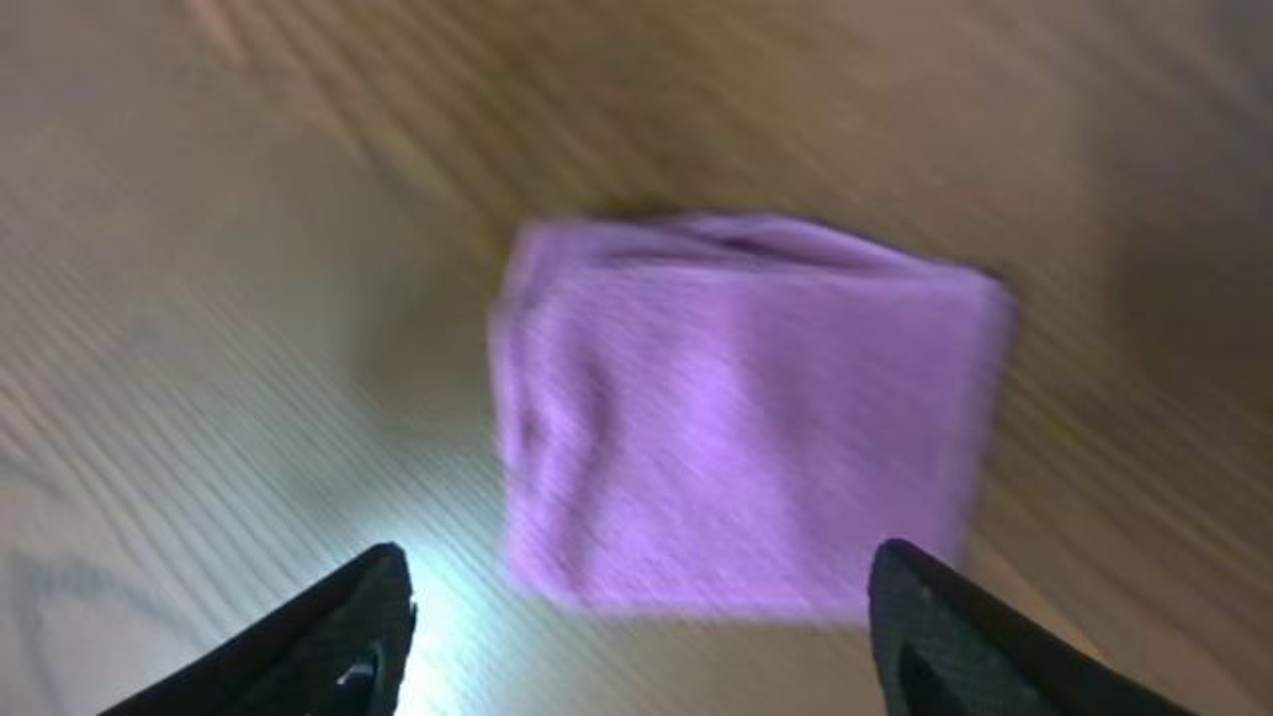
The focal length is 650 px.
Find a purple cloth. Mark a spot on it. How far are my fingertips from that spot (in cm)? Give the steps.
Where the fingertips would meet: at (629, 592), depth ~ 9.5 cm
Purple cloth: at (744, 360), depth ~ 20.0 cm
Ahead = object depth - fingertip depth = 20.0 - 9.5 = 10.5 cm
Right of the fingertips ~ 3.6 cm
Down from the fingertips ~ -3.3 cm
Distance = sqrt(ahead**2 + right**2 + down**2) = sqrt(10.5**2 + 3.6**2 + (-3.3)**2) = 11.6 cm
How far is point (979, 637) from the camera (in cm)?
6.6
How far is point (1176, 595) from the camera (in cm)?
21.4
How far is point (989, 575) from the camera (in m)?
0.220
